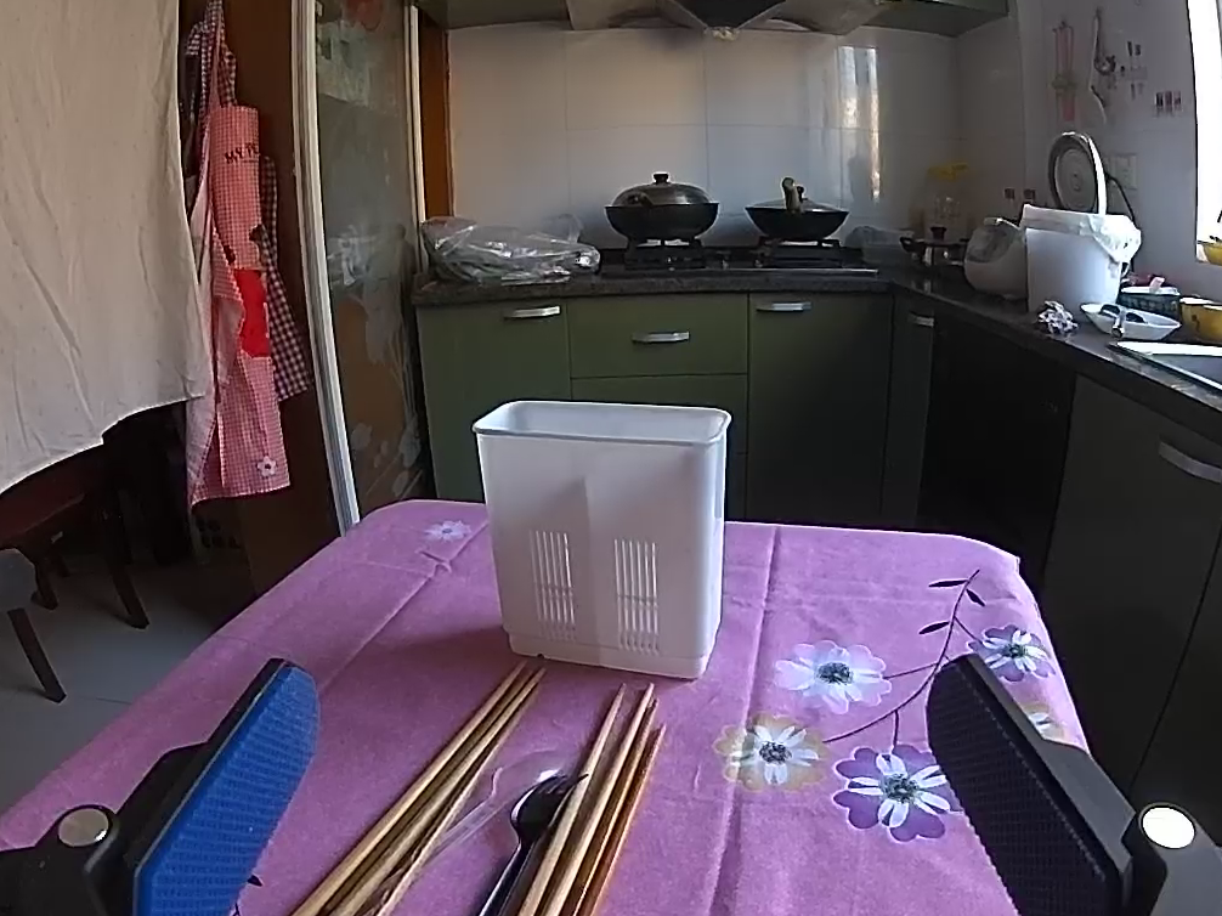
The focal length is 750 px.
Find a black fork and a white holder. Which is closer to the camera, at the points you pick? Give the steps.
Black fork: at (499, 886), depth: about 30.1 cm
White holder: at (609, 547), depth: about 43.0 cm
Depths: 30.1 < 43.0
Closer: black fork
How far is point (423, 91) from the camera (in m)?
1.992
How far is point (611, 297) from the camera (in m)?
1.896
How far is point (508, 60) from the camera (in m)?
2.162
